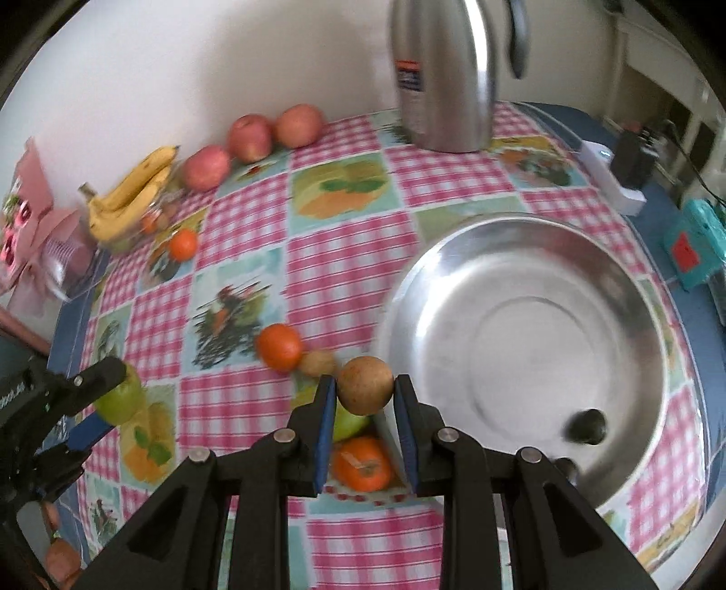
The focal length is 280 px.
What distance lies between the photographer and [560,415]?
5.86 inches

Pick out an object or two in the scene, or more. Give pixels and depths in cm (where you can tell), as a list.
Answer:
- green fruit (349, 424): 15.1 cm
- white charger (612, 177)
- small round brown fruit (365, 385): 11.4 cm
- steel thermos jug (447, 68)
- steel bowl (612, 302)
- teal box (697, 240)

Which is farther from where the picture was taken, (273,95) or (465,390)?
(273,95)

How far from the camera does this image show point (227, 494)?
0.208 feet

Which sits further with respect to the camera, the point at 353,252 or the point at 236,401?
the point at 353,252

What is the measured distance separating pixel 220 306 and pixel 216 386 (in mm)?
80

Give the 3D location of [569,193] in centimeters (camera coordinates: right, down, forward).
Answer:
(23.0, -13.2, 22.5)

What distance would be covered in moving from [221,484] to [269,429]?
13.4 centimetres

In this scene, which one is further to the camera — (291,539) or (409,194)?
(409,194)

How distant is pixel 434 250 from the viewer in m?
0.187

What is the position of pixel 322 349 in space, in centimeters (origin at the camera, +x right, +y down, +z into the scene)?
(-3.0, 2.8, 20.6)

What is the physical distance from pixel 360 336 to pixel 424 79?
268 mm

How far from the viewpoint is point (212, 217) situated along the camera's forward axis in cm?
31.1

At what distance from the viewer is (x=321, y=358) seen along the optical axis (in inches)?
7.19

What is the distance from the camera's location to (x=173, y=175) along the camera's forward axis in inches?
12.84

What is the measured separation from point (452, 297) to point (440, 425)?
0.130 metres

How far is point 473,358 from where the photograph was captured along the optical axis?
0.181 metres

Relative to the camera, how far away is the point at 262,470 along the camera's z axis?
6.1 cm
